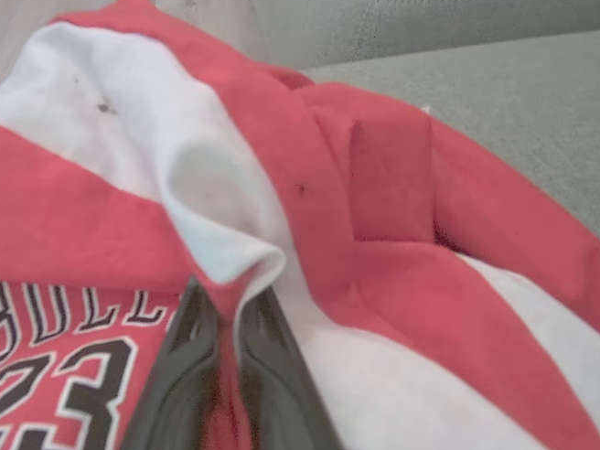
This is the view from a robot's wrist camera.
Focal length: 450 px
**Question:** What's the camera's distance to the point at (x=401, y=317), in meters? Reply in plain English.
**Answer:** Approximately 0.110 m.

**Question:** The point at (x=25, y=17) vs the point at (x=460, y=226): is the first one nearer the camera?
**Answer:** no

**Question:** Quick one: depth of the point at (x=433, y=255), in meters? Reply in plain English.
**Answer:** 0.119 m from the camera.

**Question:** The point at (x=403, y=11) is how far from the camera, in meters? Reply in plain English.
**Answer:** It's roughly 0.458 m from the lens.

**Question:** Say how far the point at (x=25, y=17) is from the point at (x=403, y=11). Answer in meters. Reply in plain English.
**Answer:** Estimated: 1.268 m.

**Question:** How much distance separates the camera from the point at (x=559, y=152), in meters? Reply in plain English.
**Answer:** Maybe 0.216 m.

